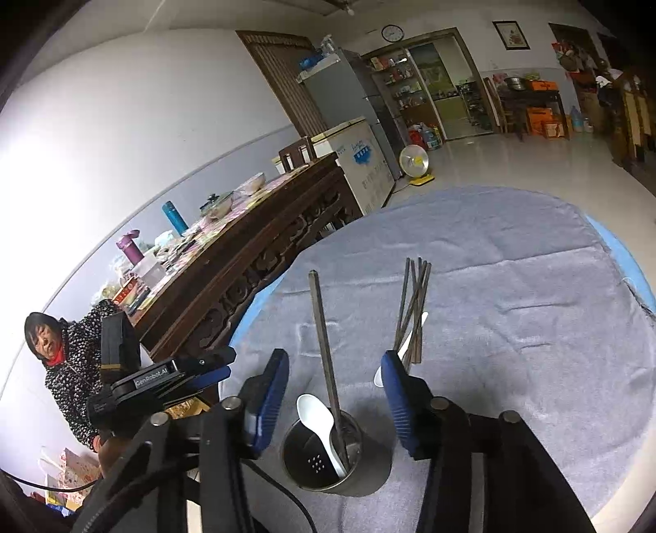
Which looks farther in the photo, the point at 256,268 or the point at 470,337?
the point at 256,268

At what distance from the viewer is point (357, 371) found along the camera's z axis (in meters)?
0.351

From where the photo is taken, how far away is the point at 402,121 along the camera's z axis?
3095mm

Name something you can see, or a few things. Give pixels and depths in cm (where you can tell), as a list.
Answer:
- carved dark wooden sideboard [254,246]: 65.9 cm
- white spoon [318,418]: 20.1 cm
- person [62,361]
- dark metal utensil holder [374,471]: 18.7 cm

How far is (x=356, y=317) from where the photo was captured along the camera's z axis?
43.9cm

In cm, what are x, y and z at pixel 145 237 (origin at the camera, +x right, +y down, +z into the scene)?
(-109.7, -30.5, 116.6)

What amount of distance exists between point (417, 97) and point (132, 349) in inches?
190.38

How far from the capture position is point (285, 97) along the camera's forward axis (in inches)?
82.00

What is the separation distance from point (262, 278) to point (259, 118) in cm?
198.3

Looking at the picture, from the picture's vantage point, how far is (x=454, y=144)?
10.602 ft

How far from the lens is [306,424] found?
20.3 cm

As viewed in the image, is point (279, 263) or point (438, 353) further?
point (279, 263)

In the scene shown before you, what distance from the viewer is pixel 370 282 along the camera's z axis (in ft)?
1.634

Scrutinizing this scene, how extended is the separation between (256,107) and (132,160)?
1290 millimetres

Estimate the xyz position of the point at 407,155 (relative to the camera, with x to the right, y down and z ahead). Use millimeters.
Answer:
(779, -1381, 2270)

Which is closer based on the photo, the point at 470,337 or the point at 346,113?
the point at 470,337

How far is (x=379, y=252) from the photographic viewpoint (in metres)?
0.568

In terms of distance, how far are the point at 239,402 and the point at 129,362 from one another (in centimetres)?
19.9
